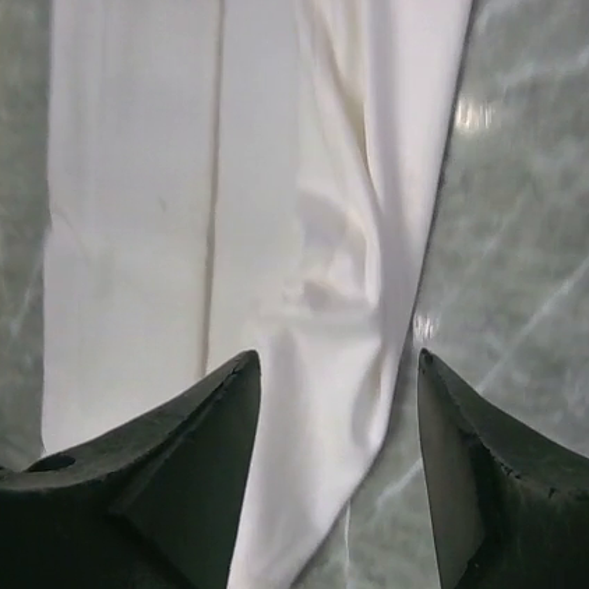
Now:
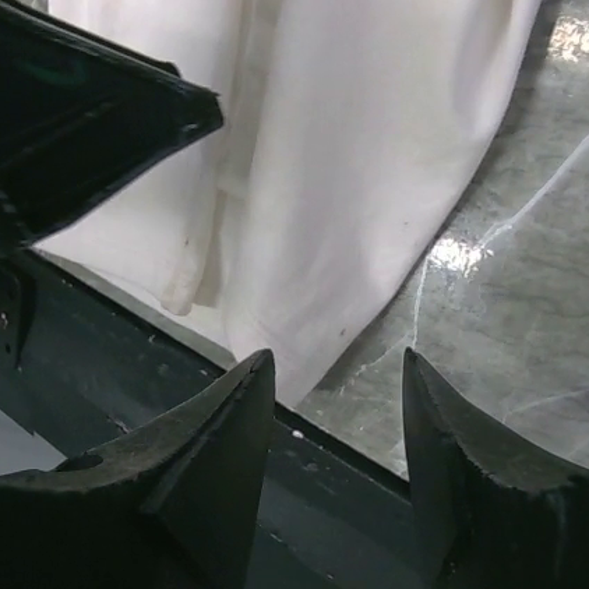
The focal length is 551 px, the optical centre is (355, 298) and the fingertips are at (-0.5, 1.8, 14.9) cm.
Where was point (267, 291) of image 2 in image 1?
[249, 554]
